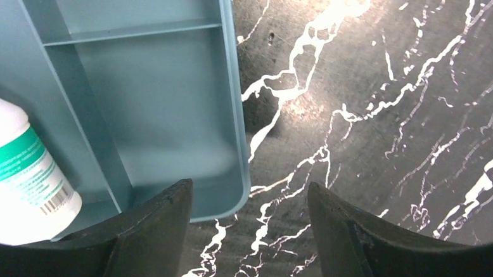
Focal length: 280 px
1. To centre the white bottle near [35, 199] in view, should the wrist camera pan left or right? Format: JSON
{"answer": "left"}
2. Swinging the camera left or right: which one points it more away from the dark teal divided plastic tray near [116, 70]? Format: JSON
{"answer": "right"}
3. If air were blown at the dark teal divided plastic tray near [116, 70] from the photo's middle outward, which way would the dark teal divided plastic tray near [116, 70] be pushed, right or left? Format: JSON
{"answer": "left"}
